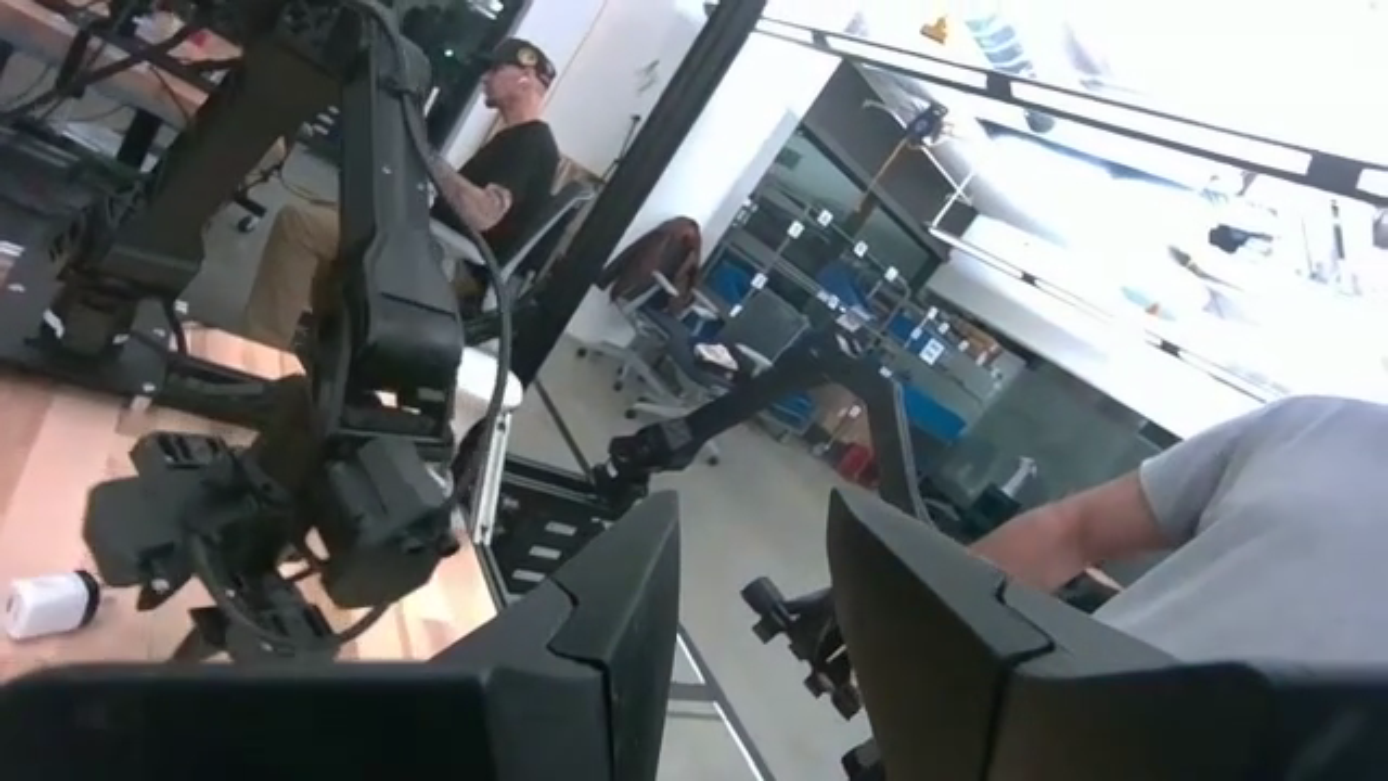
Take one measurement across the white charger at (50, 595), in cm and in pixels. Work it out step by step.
True size ≈ 3.5 cm
Opposite edges: (48, 575), (56, 631)
Size in the image = √((56 − 48)² + (631 − 575)²) = 57 px
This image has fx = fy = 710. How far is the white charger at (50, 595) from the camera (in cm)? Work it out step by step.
Distance from the camera = focal length × true size ÷ size in the image = 710 × 3.5 ÷ 57 = 43.6 cm
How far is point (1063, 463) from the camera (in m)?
4.906
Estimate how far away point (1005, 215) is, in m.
5.136
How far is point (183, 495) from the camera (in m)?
0.381
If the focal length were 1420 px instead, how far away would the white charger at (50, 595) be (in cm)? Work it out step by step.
Distance from the camera = focal length × true size ÷ size in the image = 1420 × 3.5 ÷ 57 = 87.2 cm
